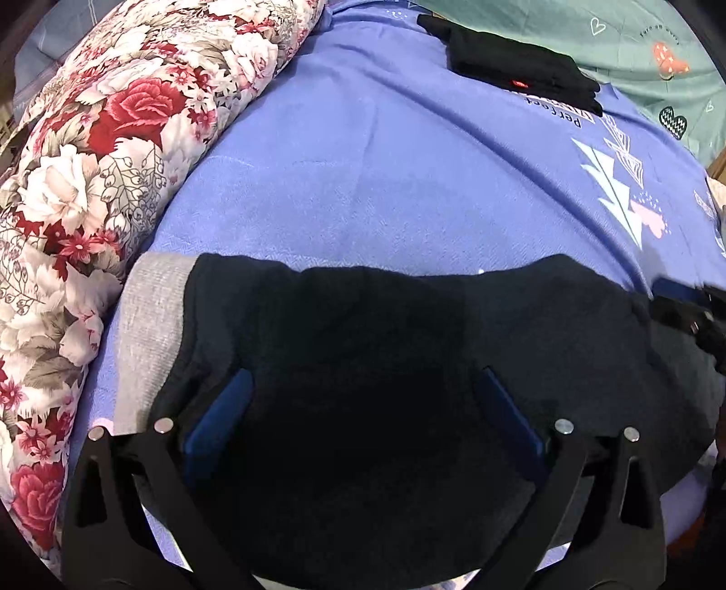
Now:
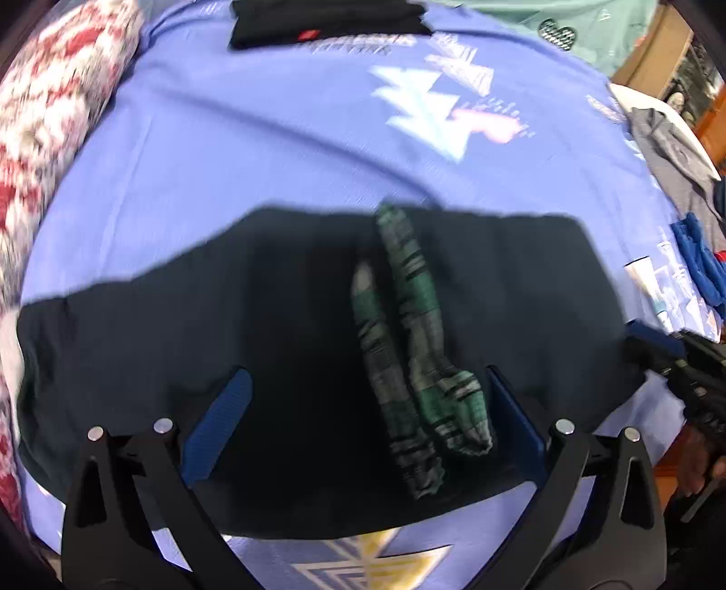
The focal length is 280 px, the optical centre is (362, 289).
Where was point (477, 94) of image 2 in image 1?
[638, 186]
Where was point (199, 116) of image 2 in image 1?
[442, 125]
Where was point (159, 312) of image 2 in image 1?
[474, 327]
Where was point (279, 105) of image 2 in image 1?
[522, 150]
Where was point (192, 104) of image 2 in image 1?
[427, 108]
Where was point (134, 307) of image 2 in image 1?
[433, 313]
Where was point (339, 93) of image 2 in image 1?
[561, 157]
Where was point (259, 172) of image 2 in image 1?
[526, 212]
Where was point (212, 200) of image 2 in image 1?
[490, 223]
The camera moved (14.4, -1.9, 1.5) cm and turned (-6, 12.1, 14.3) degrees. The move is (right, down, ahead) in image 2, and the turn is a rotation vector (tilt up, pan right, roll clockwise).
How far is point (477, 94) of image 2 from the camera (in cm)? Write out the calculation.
Same point in image 1: (638, 186)
Lens distortion: too large to triangulate
Estimated depth ~ 25.4 cm
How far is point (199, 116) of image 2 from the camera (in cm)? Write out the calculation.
Same point in image 1: (442, 125)
Lens distortion: too large to triangulate
Estimated depth ~ 19.7 cm
